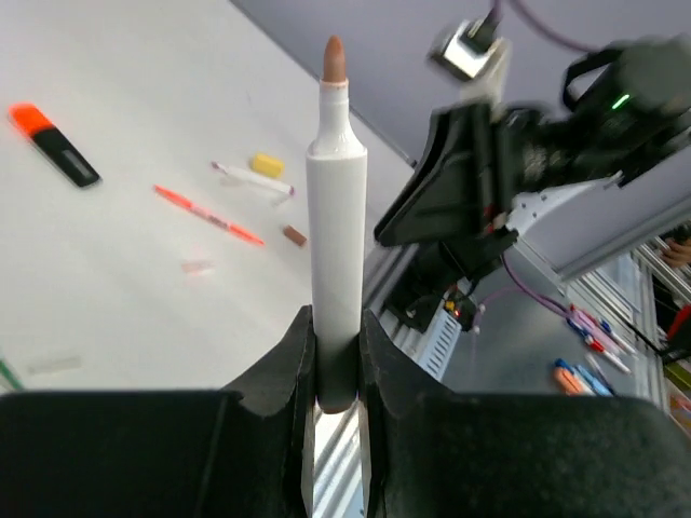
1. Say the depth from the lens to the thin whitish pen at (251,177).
55.3 centimetres
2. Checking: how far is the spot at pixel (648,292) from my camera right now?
105.7 centimetres
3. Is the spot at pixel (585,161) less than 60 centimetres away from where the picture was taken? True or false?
true
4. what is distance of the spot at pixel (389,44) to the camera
76.8 centimetres
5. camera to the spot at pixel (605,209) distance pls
75.7 centimetres
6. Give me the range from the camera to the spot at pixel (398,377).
8.4 centimetres
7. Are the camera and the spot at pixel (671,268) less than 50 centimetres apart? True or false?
false
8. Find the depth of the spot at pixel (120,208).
44.0 centimetres
